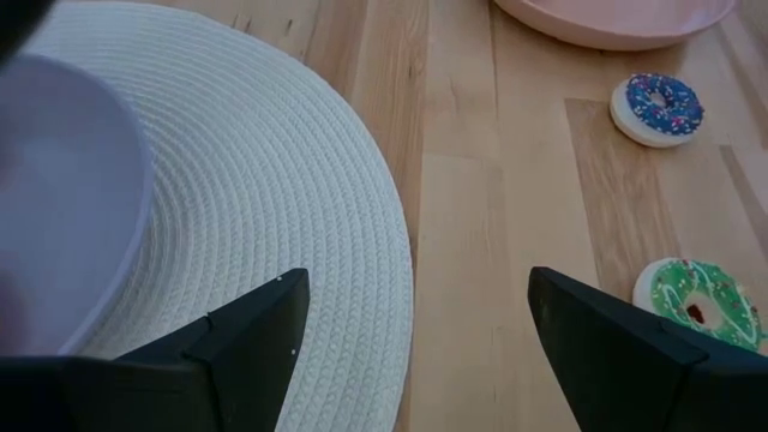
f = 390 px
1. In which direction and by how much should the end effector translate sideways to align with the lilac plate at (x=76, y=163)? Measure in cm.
Just about 16.0 centimetres to the left.
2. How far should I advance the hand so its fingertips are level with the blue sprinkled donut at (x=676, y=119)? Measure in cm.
Approximately 12.3 centimetres.
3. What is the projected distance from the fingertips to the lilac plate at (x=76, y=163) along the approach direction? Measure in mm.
Around 86 millimetres to go.
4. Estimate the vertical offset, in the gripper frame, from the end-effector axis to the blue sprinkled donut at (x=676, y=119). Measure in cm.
You'd move 3.5 centimetres up.
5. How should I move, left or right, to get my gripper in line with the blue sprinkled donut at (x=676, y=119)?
Right, as far as I can tell.
